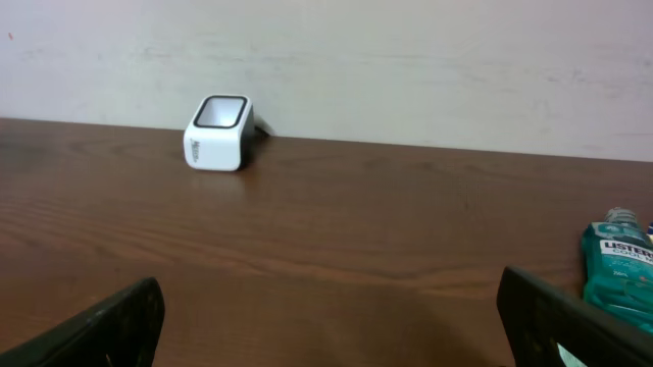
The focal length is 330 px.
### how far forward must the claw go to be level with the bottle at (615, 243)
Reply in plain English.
The remaining forward travel before the fingers are even with the bottle at (615, 243) is 0.206 m.

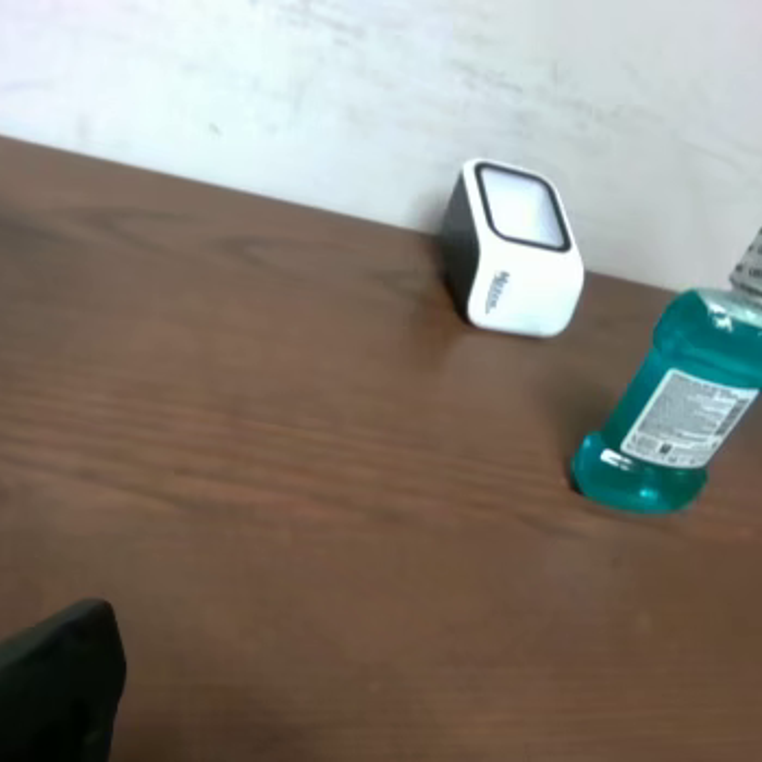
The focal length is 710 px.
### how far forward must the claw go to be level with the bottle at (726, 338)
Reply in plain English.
The remaining forward travel before the fingers are even with the bottle at (726, 338) is 0.239 m.

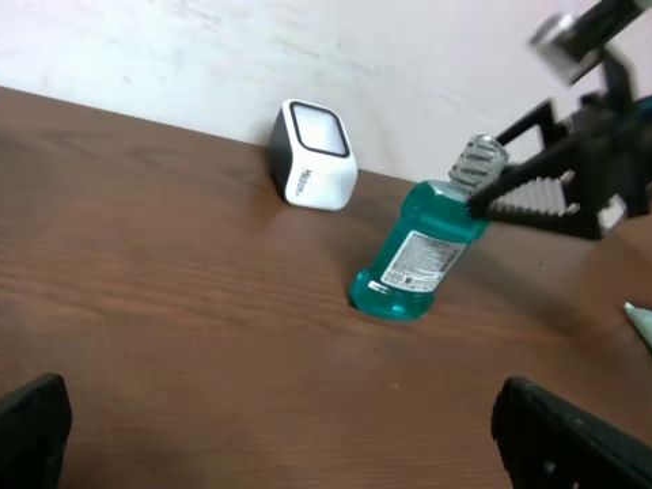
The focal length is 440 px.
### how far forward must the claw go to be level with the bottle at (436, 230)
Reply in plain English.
The remaining forward travel before the fingers are even with the bottle at (436, 230) is 0.241 m.

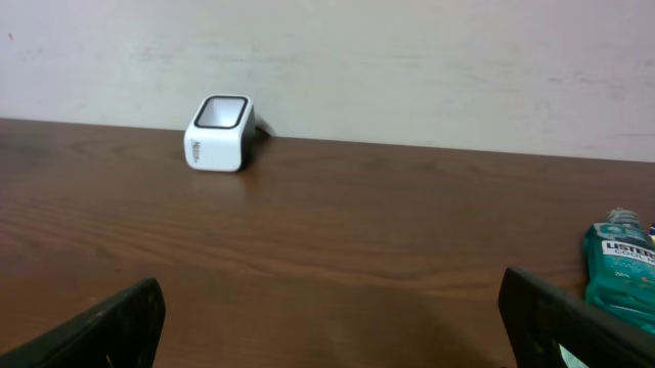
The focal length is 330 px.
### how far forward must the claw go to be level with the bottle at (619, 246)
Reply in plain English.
The remaining forward travel before the fingers are even with the bottle at (619, 246) is 0.202 m.

